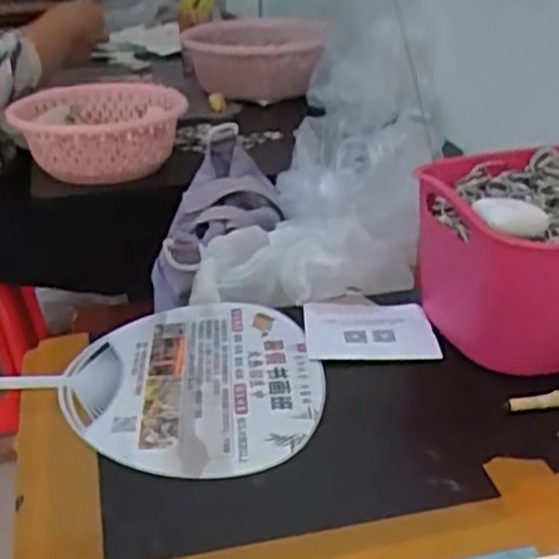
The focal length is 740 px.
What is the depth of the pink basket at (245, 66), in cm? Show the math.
Edge pixels: (180, 43), (325, 43)
Actual size ≈ 24.2 cm
Size in the image = 325 − 180 = 145 px
Distance = focal length × actual size ÷ size in the image = 740 × 24.2 ÷ 145 = 123.5 cm
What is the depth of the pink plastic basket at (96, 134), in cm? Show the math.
Edge pixels: (3, 111), (185, 111)
Actual size ≈ 24.5 cm
Size in the image = 185 − 3 = 182 px
Distance = focal length × actual size ÷ size in the image = 740 × 24.5 ÷ 182 = 99.6 cm
